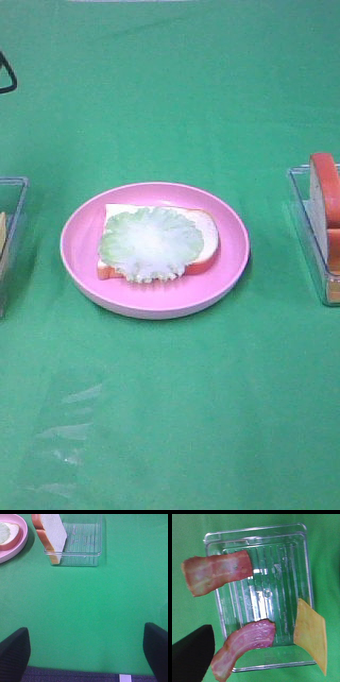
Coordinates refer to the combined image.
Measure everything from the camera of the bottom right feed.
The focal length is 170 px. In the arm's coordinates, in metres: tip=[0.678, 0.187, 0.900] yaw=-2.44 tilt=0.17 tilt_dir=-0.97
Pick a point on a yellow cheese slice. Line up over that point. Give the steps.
Yellow cheese slice: at (311, 636)
Spot straight below the gripper: (275, 589)
Offset right in the picture ≈ 0.053 m
Offset up in the picture ≈ -0.062 m
Picture right, in the arm's axes = (cos(yaw), sin(yaw)) = (cos(-2.44), sin(-2.44)) = (-0.764, -0.645)
Picture up, in the arm's axes = (-sin(yaw), cos(yaw)) = (0.645, -0.764)
Move = offset right · picture right + offset up · picture up = 0.053 · (-0.764, -0.645) + (-0.062) · (0.645, -0.764) = (-0.080, 0.013) m
Target = tip + move = (0.678, 0.187) + (-0.080, 0.013) = (0.598, 0.200) m
Length of the move = √((-0.080)² + 0.013²) = 0.081 m
Lined up before moving (within 0.02 m)? 0.081 ≥ 0.02, so no
